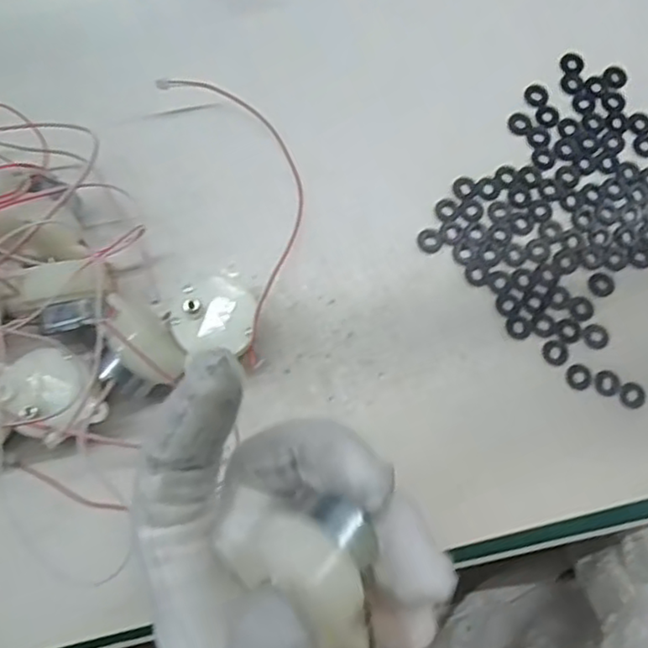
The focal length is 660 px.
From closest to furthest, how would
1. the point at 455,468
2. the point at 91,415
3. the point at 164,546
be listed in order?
the point at 164,546 < the point at 91,415 < the point at 455,468

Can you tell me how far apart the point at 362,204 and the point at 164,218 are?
0.278 ft

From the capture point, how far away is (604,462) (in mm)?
260

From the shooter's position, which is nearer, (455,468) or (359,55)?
(455,468)

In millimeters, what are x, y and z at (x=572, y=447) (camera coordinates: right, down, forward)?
(99, 49, 261)

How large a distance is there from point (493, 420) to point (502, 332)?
36 millimetres

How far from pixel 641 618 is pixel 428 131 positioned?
0.680ft

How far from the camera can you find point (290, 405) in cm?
26.4

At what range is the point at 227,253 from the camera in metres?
0.278

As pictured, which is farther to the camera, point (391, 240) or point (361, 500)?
point (391, 240)

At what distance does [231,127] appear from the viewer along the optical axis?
0.289 meters

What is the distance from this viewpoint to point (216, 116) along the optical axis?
0.952 feet

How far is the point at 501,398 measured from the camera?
0.872 ft

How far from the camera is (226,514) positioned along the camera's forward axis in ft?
0.600

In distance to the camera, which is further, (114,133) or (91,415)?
(114,133)

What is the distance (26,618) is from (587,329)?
255 mm

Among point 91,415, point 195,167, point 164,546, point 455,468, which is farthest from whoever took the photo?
point 195,167

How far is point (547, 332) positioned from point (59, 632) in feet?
0.769

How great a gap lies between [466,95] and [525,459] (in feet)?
0.525

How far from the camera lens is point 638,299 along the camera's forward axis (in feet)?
0.903

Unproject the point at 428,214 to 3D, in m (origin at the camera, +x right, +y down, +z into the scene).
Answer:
(0.045, -0.047, 0.283)

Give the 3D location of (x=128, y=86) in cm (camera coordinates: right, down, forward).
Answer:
(-8.7, -10.6, 29.3)

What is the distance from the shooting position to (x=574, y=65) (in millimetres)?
299
